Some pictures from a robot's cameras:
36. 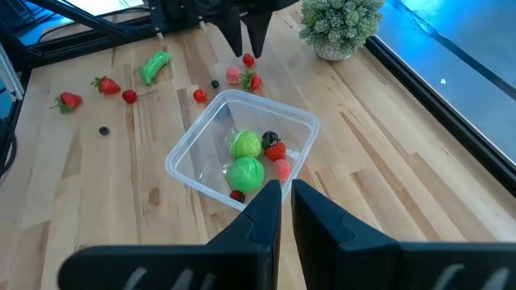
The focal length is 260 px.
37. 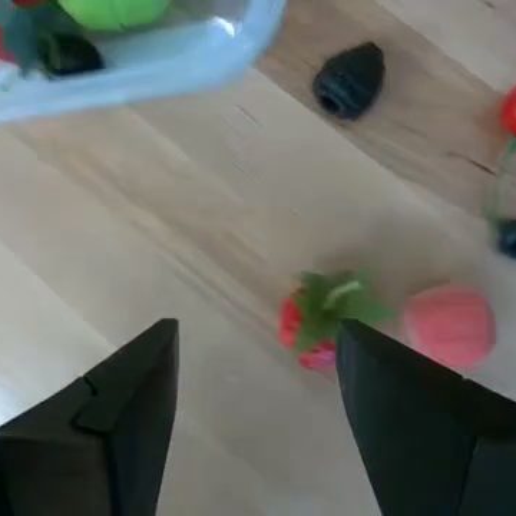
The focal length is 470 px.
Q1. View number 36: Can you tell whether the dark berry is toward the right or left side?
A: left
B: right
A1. A

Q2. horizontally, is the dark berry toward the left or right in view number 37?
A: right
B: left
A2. A

